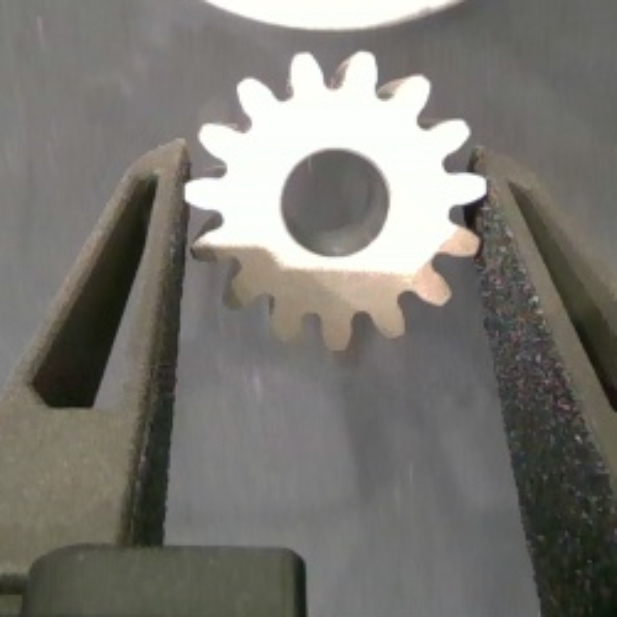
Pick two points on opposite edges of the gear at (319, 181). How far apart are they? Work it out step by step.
Actual span ≈ 3.8 cm
Opposite edges: (238, 90), (425, 300)
Span in the image = √((425 − 238)² + (300 − 90)²) = 281 px
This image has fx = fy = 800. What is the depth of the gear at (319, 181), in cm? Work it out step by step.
Distance = focal length × actual span / span in the image = 800 × 3.8 / 281 = 10.8 cm
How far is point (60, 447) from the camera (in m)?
0.071
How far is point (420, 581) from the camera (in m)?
0.196
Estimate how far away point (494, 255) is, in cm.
10.5
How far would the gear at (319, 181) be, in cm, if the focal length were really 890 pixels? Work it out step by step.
Distance = focal length × actual span / span in the image = 890 × 3.8 / 281 = 12.0 cm
